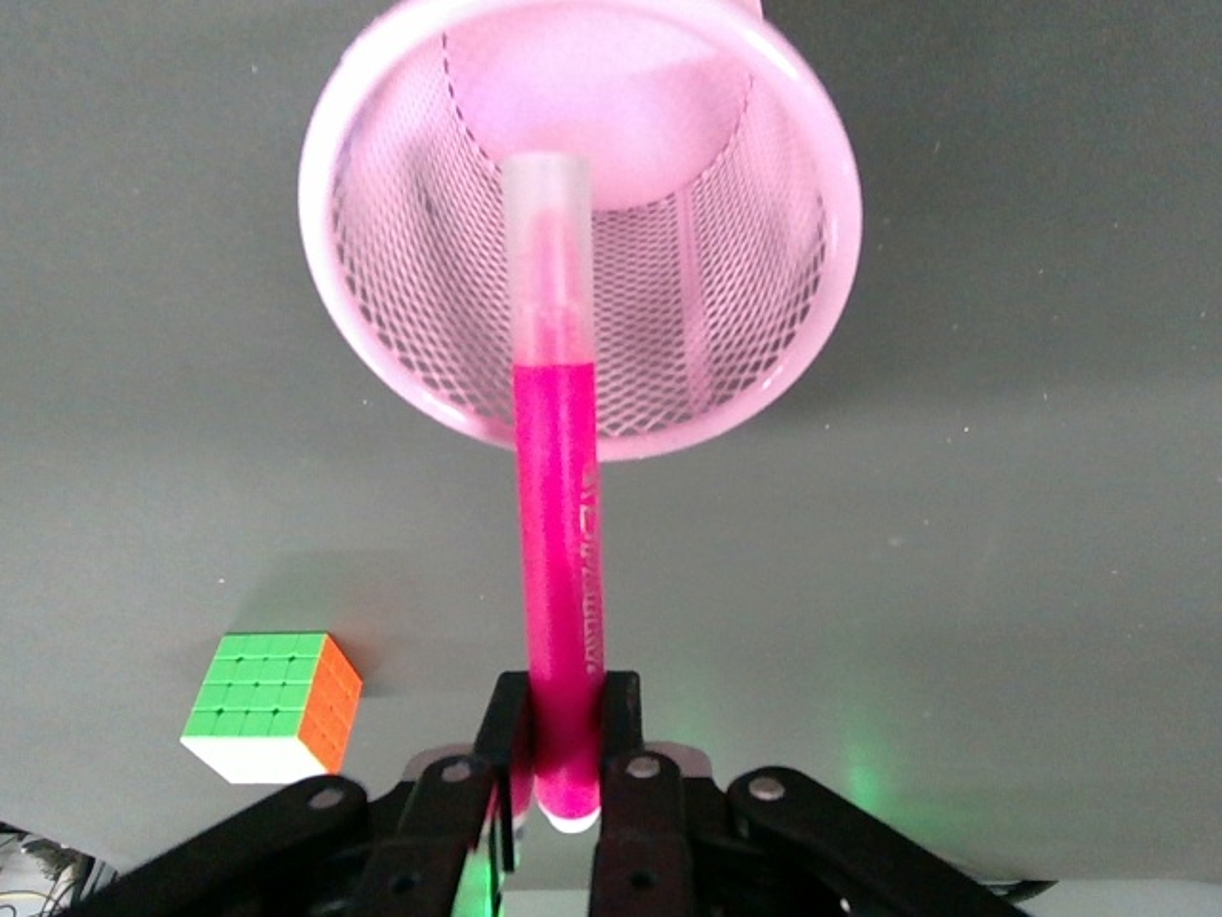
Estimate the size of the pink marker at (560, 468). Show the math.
Physical span ≈ 12.8 cm
Endpoints: (545, 153), (579, 830)
Span in the image = √((579 − 545)² + (830 − 153)²) = 678 px
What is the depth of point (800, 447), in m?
0.29
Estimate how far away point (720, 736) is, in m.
0.49
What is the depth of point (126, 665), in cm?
43.1
